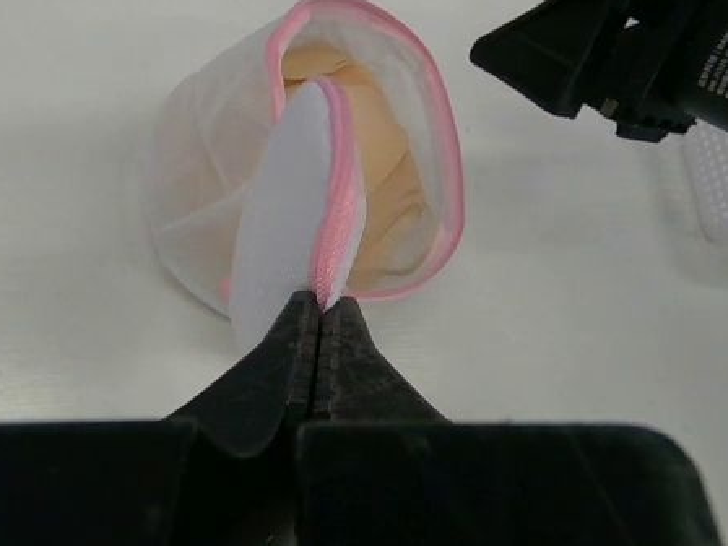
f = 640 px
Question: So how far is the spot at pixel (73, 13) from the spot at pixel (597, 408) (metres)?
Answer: around 0.472 m

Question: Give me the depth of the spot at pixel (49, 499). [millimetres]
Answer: around 32 mm

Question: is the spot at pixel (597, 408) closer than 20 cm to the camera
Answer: no

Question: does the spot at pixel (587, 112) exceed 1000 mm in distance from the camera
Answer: no

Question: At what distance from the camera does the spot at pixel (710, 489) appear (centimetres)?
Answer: around 53.5 cm

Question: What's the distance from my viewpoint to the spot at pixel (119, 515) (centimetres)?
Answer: around 3.2 cm

